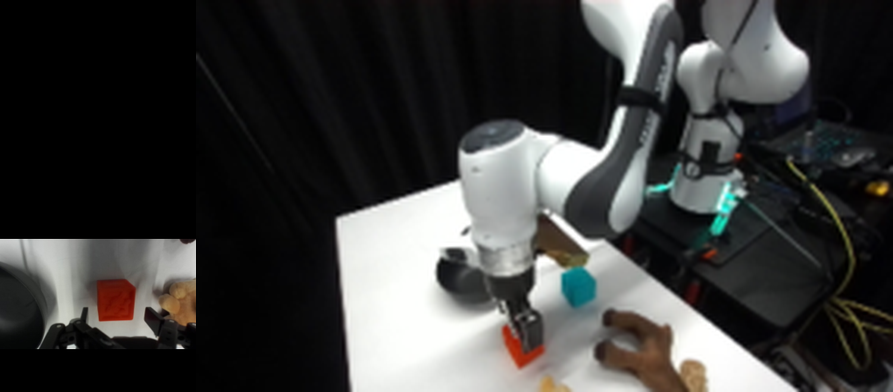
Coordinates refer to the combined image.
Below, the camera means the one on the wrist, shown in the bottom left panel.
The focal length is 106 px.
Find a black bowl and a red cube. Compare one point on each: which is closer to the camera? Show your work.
Black bowl: at (22, 305), depth: about 21.0 cm
Red cube: at (115, 300), depth: about 15.9 cm
Depths: 15.9 < 21.0
Closer to the camera: red cube
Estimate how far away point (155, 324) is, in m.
0.125
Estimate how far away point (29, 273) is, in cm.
19.1
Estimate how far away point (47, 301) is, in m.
0.210
